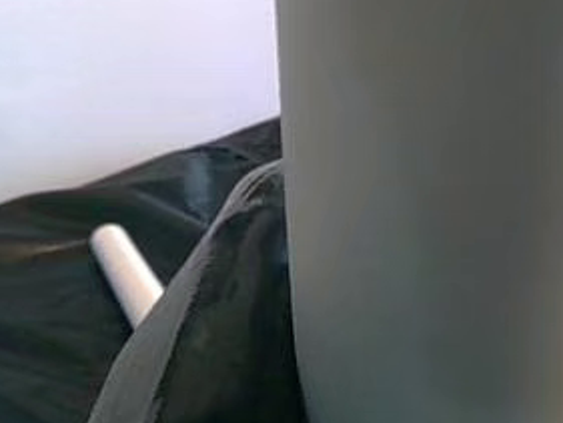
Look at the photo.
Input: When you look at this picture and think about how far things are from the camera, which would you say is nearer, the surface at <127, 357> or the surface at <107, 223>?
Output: The surface at <127, 357>.
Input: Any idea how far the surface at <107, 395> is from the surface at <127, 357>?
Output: ~0.003 m.
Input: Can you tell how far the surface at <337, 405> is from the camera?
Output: ~0.063 m.
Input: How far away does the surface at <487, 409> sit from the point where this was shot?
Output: ~0.057 m.
